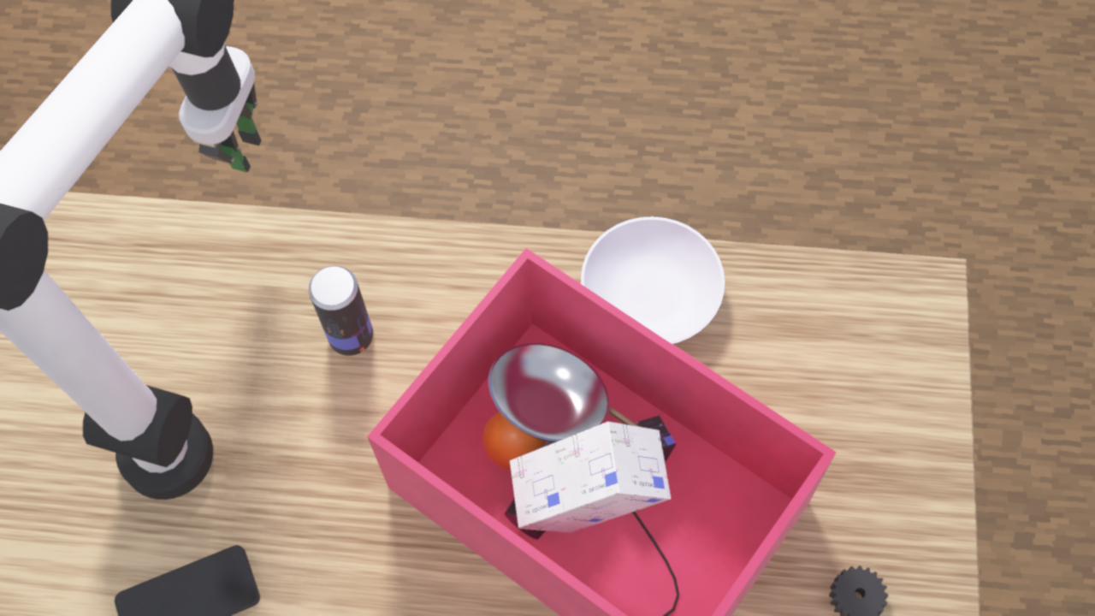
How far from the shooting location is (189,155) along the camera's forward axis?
8.568 feet

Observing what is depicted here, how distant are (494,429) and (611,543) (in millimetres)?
176

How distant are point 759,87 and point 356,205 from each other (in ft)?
2.68

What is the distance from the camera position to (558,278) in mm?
1408

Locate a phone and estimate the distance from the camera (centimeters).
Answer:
(195, 589), 144.1 centimeters

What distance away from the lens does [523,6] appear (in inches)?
108.07

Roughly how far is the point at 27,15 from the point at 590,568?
6.307 feet

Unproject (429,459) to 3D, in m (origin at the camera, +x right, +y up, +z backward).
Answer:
(-0.130, -0.168, -1.502)

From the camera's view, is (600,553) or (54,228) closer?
(600,553)

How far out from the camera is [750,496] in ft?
4.85

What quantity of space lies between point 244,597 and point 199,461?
0.15 metres

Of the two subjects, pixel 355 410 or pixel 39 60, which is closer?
pixel 355 410

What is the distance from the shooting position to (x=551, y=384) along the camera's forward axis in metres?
1.46

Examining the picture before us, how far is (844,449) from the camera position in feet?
4.92

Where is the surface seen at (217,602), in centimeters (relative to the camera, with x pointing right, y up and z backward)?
(-34.9, -31.2, -143.4)

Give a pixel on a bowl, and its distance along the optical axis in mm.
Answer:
[657,275], 1591 mm

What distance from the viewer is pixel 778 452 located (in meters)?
1.39

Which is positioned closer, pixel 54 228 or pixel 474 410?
pixel 474 410

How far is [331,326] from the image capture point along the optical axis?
1.48m
